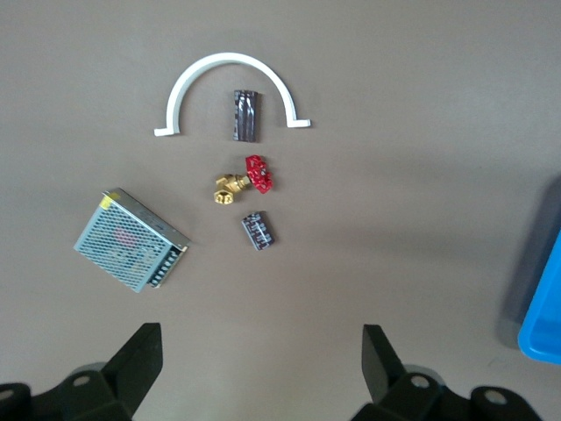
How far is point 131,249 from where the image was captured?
47.4cm

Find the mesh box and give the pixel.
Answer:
(130, 239)

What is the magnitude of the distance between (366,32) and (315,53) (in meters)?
0.07

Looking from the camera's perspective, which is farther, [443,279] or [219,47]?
[443,279]

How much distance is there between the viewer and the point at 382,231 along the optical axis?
0.47 m

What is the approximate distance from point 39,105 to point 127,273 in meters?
0.26

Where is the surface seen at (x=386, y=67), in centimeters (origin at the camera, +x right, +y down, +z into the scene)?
(12.6, -18.0, 41.4)

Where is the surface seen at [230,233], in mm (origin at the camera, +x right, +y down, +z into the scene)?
(-77, 28, 491)

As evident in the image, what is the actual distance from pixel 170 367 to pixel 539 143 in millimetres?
630

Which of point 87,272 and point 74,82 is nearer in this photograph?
point 74,82

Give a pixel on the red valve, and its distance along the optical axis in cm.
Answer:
[259, 173], 42.2 cm

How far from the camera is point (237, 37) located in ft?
1.38

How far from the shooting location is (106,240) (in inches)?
18.64

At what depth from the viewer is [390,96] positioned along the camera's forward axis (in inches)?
16.64

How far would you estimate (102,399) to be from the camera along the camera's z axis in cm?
9.3

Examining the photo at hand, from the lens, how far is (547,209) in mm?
442

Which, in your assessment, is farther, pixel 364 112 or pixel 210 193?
pixel 210 193

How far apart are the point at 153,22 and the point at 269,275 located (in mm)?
370

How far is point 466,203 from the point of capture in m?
0.45
